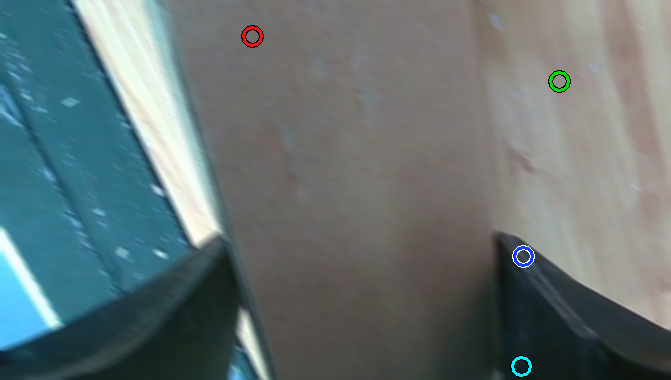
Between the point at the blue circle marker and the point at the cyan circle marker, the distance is 2.2cm.
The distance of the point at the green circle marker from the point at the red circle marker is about 24.6cm.
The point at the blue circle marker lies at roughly 11.9cm from the camera.
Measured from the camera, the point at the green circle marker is 28.9cm away.
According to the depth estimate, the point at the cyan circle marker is 11.1cm from the camera.
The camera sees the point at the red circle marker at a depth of 7.9cm.
